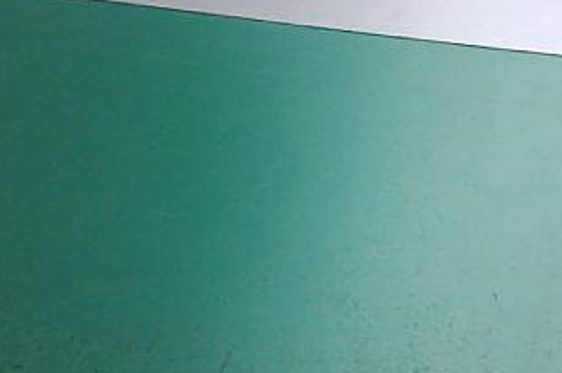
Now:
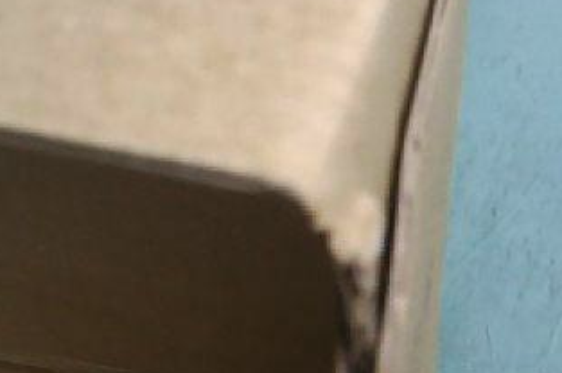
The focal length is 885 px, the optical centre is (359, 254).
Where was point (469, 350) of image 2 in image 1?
out of view
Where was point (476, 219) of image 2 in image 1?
out of view
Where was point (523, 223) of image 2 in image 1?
out of view
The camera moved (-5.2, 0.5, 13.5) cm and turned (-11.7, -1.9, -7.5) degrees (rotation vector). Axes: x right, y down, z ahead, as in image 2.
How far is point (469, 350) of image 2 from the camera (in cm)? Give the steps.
Same point in image 1: out of view, so can't triangulate
Estimated depth ~ 33.6 cm
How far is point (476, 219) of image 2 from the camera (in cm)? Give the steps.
Same point in image 1: out of view, so can't triangulate
Estimated depth ~ 35.7 cm
